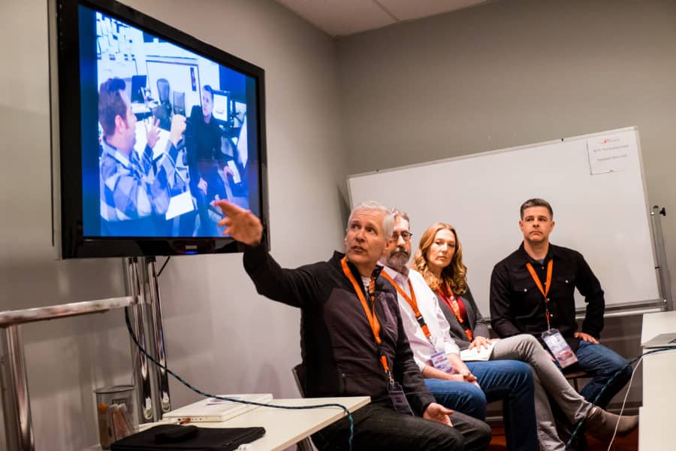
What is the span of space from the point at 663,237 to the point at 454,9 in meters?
2.27

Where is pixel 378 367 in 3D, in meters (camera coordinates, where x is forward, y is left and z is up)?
(2.76, -0.16, -0.55)

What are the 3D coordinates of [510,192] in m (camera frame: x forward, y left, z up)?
(4.96, -1.20, 0.23)

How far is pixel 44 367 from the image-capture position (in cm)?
247

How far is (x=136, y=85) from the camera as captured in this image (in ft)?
7.92

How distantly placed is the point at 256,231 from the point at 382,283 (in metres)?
1.04

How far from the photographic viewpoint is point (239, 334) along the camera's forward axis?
3844 millimetres

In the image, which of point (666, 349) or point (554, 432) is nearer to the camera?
point (666, 349)

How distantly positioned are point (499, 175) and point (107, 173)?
3.32 meters

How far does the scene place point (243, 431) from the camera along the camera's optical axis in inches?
77.1

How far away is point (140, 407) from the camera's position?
8.24 feet

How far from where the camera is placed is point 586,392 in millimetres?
4102

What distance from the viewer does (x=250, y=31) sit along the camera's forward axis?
172 inches

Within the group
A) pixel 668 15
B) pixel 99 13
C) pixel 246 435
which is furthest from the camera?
pixel 668 15

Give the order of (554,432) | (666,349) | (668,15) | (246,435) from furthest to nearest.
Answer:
(668,15) > (554,432) > (666,349) > (246,435)

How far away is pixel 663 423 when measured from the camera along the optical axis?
1.58 meters

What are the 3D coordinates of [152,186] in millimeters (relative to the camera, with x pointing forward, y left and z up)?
(2449, 639, 136)

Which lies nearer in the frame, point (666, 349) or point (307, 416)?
point (307, 416)

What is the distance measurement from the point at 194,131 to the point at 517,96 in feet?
10.7

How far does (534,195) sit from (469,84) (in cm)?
107

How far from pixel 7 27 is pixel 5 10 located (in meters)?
0.06

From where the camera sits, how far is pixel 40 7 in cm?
269

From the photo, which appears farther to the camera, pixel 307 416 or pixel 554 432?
pixel 554 432
